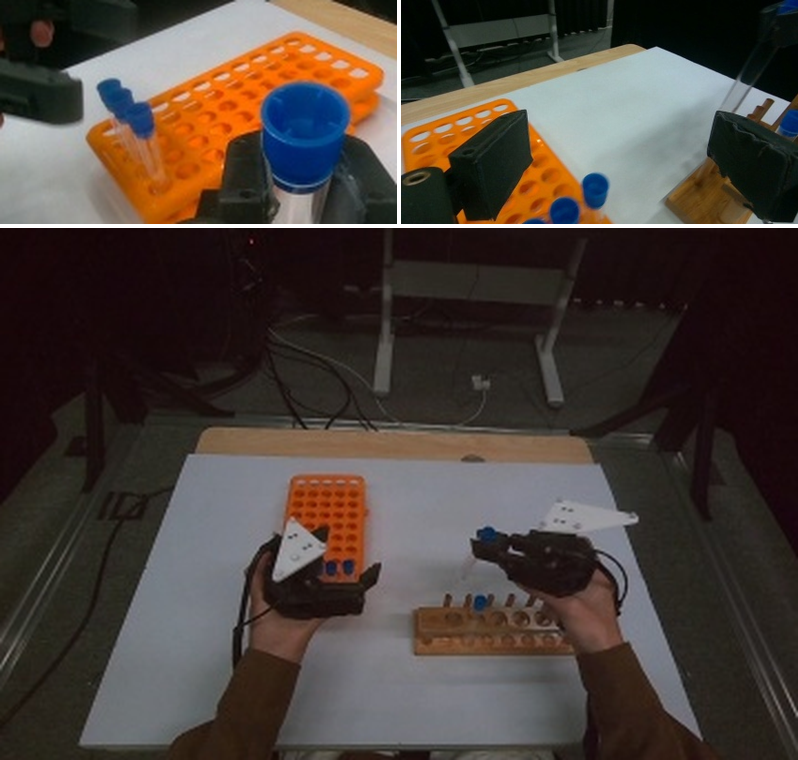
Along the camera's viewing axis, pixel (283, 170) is 7.4 centimetres out.
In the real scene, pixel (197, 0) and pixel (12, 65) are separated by 110.8 centimetres, point to point.
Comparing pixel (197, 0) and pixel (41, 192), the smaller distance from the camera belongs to pixel (41, 192).
